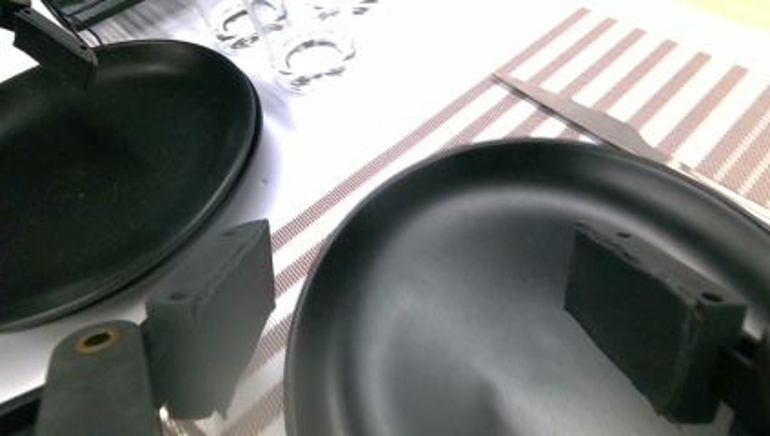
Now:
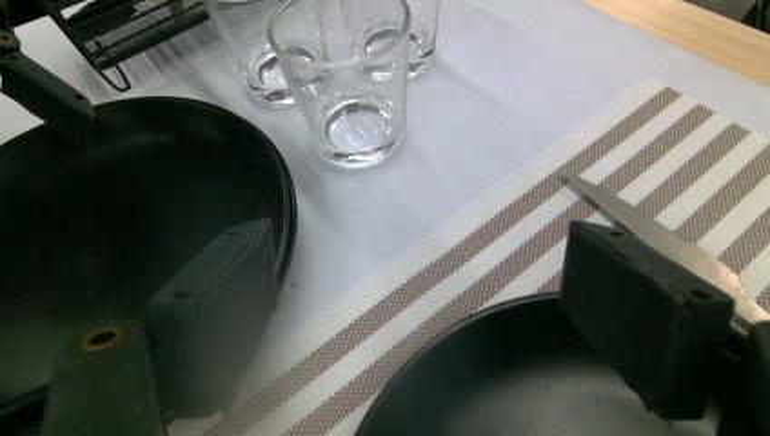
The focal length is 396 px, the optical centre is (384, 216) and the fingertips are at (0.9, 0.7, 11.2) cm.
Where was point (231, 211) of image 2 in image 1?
[205, 125]
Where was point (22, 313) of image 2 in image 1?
[21, 215]
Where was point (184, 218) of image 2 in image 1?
[163, 133]
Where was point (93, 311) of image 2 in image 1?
[85, 207]
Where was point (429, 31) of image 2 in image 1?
out of view
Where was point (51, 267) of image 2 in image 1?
[44, 180]
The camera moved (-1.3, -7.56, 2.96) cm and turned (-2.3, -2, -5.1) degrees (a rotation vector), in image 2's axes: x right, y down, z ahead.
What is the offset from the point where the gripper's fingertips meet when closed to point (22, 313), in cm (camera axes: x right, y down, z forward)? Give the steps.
Same point in image 1: (21, 215)
Lens distortion: small
Corrected for the turn = (21, 215) rotated by (2.3, 2, 5.1) degrees = (47, 169)
Disparity in y = 169 - 313 = -144 px
Pixels from centre = 169 - 216 = -47 px
Depth = (focal length · move down - pixels from centre · move ahead) / disparity = (396 · (-7.56) - (-47) · 2.96) / (-144) = (-2993.76 - (-139.12)) / (-144) = -2854.64 / (-144) = 19.8 cm
Right of the camera ≈ -18.3 cm
Down from the camera ≈ 4.9 cm
From the fingertips = (right, down, depth) - fingertips = (-18.3, 4.9, 19.8) - (0.9, 0.7, 11.2) = (-19.2, 4.2, 8.6) cm
Between the fingers? no
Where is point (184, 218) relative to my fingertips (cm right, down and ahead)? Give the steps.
Same point in image 1: (163, 133)
Lens distortion: small
Corrected for the turn = (163, 133) rotated by (2.3, 2, 5.1) degrees = (187, 99)
Disparity in y = 99 - 218 = -119 px
Pixels from centre = 99 - 216 = -117 px
Depth = (focal length · move down - pixels from centre · move ahead) / disparity = (396 · (-7.56) - (-117) · 2.96) / (-119) = (-2993.76 - (-346.32)) / (-119) = -2647.44 / (-119) = 22.2 cm
Right of the camera = (x - centre x) · depth / focal length = (184 - 384) · 22.2 / 396 = -11.2 cm
Down from the camera = (y - centre y) · depth / focal length = (218 - 216) · 22.2 / 396 = 0.1 cm
From the fingertips = (right, down, depth) - fingertips = (-11.2, 0.1, 22.2) - (0.9, 0.7, 11.2) = (-12.1, -0.6, 11.0) cm
Between the fingers? no
